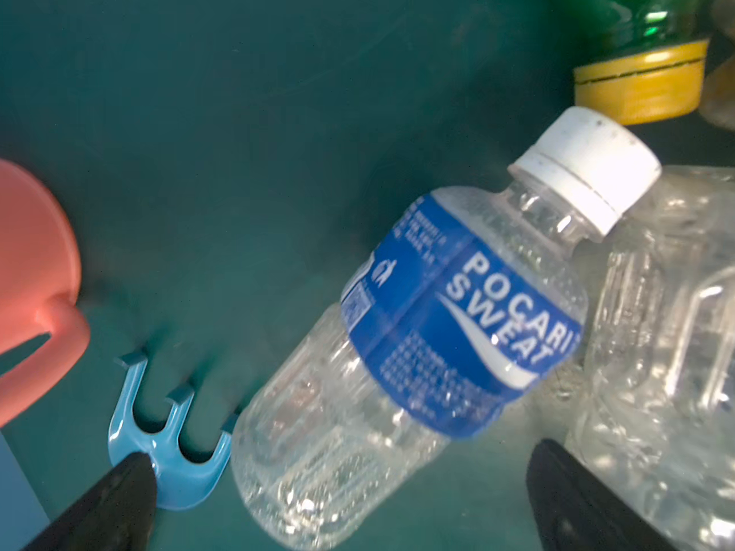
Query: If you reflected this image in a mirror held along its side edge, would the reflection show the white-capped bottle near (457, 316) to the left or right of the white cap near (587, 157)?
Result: Right
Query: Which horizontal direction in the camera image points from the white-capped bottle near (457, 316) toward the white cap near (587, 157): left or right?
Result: Right
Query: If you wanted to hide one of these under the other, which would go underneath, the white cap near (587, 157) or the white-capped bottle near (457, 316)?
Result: The white cap
